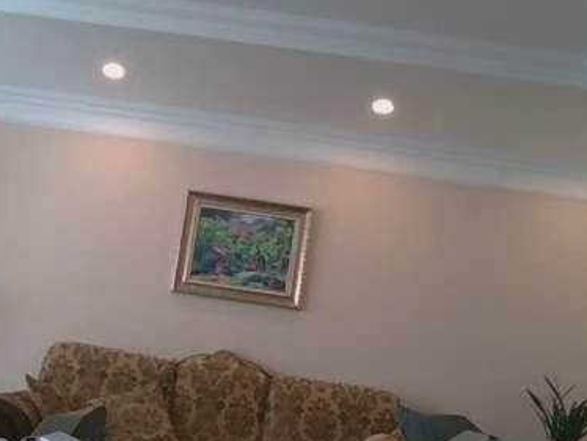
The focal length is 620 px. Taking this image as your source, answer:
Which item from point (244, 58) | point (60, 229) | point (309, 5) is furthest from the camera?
point (60, 229)

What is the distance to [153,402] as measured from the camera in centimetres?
314.3

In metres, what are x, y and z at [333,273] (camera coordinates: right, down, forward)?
(0.239, 0.334, 3.826)

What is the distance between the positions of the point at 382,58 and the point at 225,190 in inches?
51.03

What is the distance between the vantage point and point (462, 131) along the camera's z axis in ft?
12.494

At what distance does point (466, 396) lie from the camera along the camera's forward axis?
3738mm

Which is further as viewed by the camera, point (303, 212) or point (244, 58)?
point (303, 212)

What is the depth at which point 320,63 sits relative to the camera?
3.172 meters

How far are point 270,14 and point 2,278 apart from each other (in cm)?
220.4

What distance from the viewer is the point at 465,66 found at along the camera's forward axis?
310.0 cm

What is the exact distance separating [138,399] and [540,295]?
2513mm

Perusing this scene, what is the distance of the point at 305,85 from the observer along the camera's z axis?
11.237 ft

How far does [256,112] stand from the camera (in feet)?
12.624

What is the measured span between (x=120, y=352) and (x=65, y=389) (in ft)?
1.180

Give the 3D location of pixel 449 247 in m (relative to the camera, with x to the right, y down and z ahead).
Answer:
(0.958, 0.174, 3.944)

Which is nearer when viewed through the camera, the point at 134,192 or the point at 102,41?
the point at 102,41

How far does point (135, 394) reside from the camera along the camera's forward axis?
3145 millimetres

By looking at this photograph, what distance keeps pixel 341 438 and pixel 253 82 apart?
2.000 meters

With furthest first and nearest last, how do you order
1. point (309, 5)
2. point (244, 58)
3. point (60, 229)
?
point (60, 229) → point (244, 58) → point (309, 5)

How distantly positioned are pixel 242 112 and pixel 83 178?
1.076 m

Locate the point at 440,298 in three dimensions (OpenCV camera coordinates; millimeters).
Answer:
(891, 488, 3861)

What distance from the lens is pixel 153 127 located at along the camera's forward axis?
390.2 centimetres

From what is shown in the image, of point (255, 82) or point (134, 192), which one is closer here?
point (255, 82)
